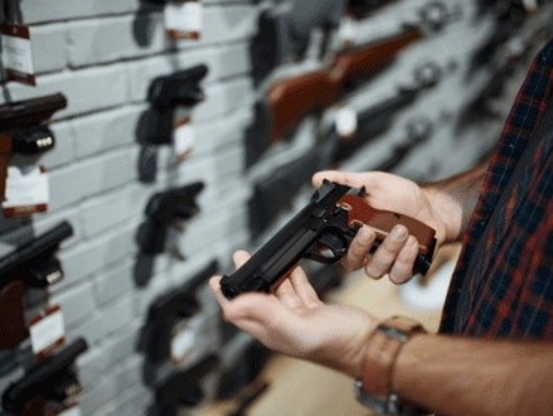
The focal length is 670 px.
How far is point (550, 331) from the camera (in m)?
0.727
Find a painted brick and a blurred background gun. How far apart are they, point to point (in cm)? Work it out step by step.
Painted brick: pixel (115, 39), depth: about 102.3 cm
Blurred background gun: pixel (17, 282), depth: about 94.4 cm
Offset in the image plane: about 38.4 cm
Depth offset = 102.3 - 94.4 = 7.9 cm
Total distance = sqrt(offset in the image plane^2 + depth offset^2) = sqrt(38.4^2 + 7.9^2) = 39.2 cm
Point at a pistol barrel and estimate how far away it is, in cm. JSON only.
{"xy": [8, 117], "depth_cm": 86.9}
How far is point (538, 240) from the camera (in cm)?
73.8
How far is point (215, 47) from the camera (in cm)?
122.0
